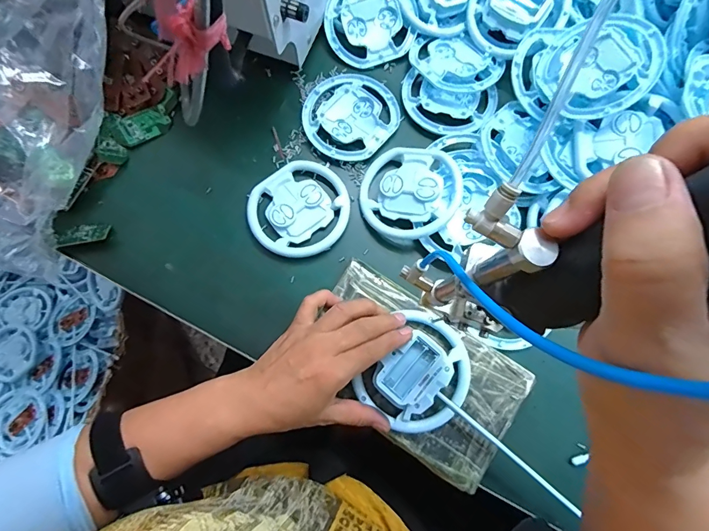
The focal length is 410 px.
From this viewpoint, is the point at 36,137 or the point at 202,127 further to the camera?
the point at 202,127

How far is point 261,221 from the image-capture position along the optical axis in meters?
0.429

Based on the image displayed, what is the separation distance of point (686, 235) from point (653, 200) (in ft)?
0.038

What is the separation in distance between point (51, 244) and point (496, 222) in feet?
1.436

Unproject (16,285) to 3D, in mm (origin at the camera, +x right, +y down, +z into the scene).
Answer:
(-679, 40, 824)

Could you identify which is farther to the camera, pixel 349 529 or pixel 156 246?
pixel 156 246

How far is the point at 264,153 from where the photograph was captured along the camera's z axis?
0.449m

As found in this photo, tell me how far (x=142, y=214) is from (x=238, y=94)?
0.176 meters

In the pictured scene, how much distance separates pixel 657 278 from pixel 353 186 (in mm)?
363

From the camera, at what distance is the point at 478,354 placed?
38.0 cm

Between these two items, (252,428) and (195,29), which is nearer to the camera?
(195,29)

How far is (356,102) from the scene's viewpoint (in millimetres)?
459

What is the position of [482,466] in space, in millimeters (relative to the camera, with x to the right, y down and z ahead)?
(113, 178, 362)

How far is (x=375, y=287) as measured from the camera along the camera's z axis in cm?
39.5

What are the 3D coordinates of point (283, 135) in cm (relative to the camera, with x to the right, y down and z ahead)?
(-7.9, -14.4, 45.3)

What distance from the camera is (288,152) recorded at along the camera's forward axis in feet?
1.475

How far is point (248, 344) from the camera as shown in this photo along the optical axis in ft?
1.337

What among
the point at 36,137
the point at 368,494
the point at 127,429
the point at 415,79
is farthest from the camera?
the point at 415,79

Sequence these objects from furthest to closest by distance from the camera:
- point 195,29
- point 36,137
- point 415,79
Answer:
point 415,79
point 36,137
point 195,29

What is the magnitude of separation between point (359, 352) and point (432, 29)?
377 mm

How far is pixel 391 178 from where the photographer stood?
0.426 metres

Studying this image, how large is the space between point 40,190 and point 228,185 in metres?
0.169

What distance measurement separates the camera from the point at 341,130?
1.489 ft
